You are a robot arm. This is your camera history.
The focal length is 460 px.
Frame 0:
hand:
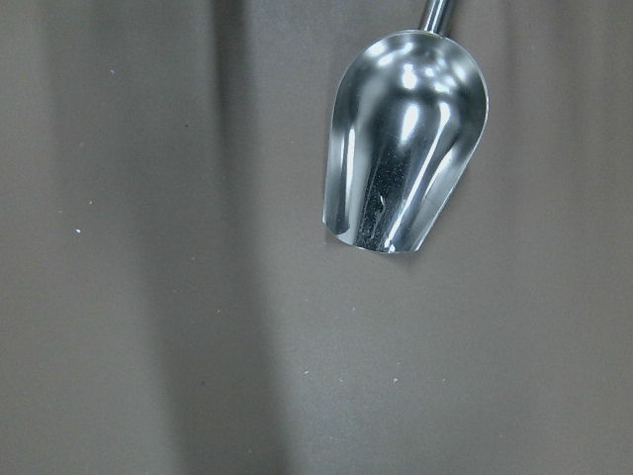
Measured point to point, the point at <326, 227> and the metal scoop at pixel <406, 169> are 70 millimeters apart.
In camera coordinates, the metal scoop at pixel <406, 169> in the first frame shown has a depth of 308 millimeters.
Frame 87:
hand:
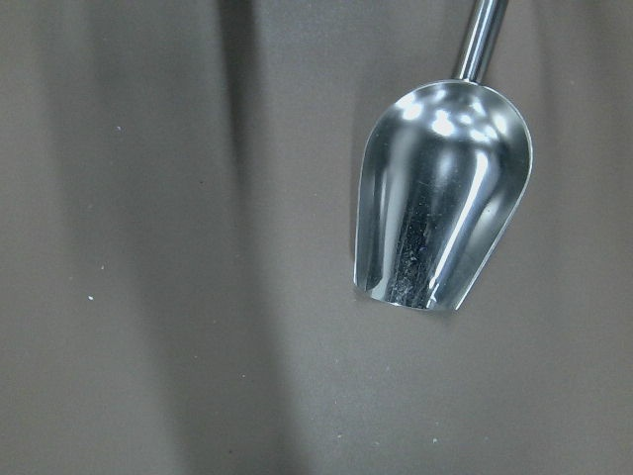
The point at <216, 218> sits 312 millimeters from the camera.
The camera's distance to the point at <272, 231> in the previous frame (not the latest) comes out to 338 millimeters.
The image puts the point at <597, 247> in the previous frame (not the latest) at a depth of 335 millimeters.
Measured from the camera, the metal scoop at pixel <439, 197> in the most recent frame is 281 millimeters away.
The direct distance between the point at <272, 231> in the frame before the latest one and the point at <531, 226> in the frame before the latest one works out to 190 millimeters.
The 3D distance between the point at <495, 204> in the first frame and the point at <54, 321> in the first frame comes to 341 millimeters.
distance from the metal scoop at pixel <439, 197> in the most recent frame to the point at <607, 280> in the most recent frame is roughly 138 millimeters
